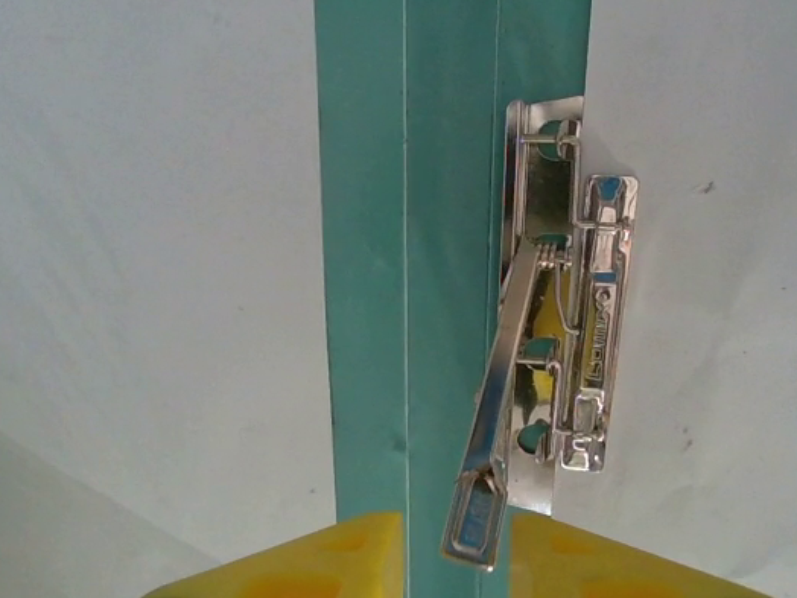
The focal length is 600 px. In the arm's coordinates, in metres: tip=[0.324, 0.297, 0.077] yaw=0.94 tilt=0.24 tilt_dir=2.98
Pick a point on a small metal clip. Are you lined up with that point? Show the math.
Small metal clip: pixel (540, 419)
Where the gripper would land: (458, 536)
Offset right in the picture ≈ 0.014 m
Offset up in the picture ≈ 0.001 m
Picture right, in the arm's axes = (cos(yaw), sin(yaw)) = (cos(0.94), sin(0.94)) = (0.590, 0.808)
Picture up, in the arm's axes = (-sin(yaw), cos(yaw)) = (-0.808, 0.590)
Move = offset right * picture right + offset up * picture up = 0.014 * (0.590, 0.808) + 0.001 * (-0.808, 0.590) = (0.007, 0.012) m
Goal = tip + move = (0.324, 0.297) + (0.007, 0.012) = (0.331, 0.309) m
Distance to move = sqrt(0.007^2 + 0.012^2) = 0.014 m
Lined up (within 0.02 m)? 0.014 < 0.02, so yes
